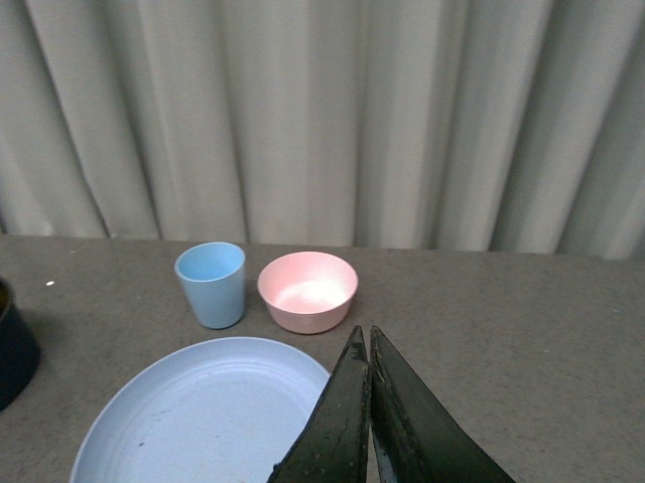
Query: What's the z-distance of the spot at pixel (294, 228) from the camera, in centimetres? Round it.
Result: 64 centimetres
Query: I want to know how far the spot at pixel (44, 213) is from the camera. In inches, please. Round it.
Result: 25 inches
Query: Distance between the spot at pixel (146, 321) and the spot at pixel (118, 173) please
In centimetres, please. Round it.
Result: 23 centimetres
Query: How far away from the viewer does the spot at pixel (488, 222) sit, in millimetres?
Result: 618 millimetres
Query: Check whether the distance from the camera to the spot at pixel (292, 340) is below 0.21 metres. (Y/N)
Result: N
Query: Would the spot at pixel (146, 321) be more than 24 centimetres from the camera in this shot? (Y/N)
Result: Y
